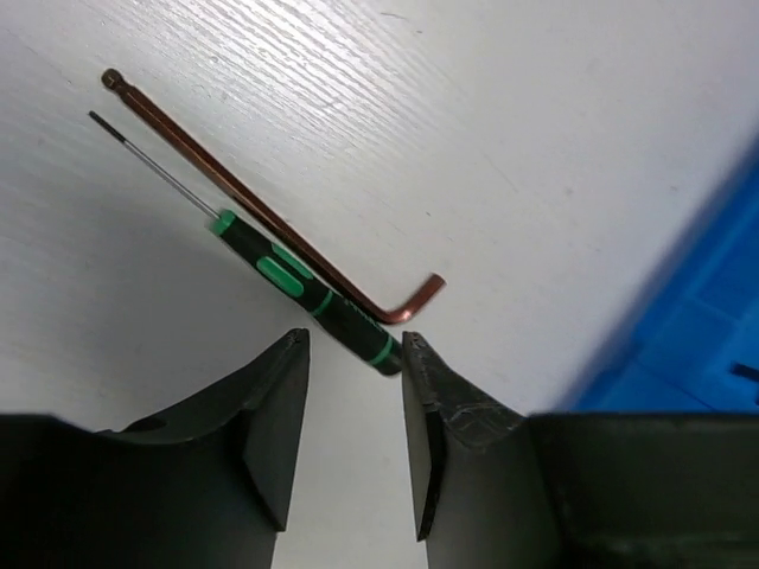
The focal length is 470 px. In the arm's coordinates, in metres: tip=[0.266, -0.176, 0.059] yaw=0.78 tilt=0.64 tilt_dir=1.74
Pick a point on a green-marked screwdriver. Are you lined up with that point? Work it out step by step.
Green-marked screwdriver: at (344, 320)
Going straight down, the gripper lands at: (319, 299)
Offset right in the picture ~ 0.010 m
Offset up in the picture ~ -0.011 m
Picture right, in the arm's axes = (cos(yaw), sin(yaw)) = (cos(0.78), sin(0.78)) = (0.711, 0.703)
Picture up, in the arm's axes = (-sin(yaw), cos(yaw)) = (-0.703, 0.711)
Move = offset right * picture right + offset up * picture up = 0.010 * (0.711, 0.703) + (-0.011) * (-0.703, 0.711) = (0.015, -0.001) m
Goal = tip + move = (0.266, -0.176) + (0.015, -0.001) = (0.281, -0.177) m
Distance to move = sqrt(0.015**2 + (-0.001)**2) = 0.015 m
Lined up (within 0.02 m)? 0.015 < 0.02, so yes
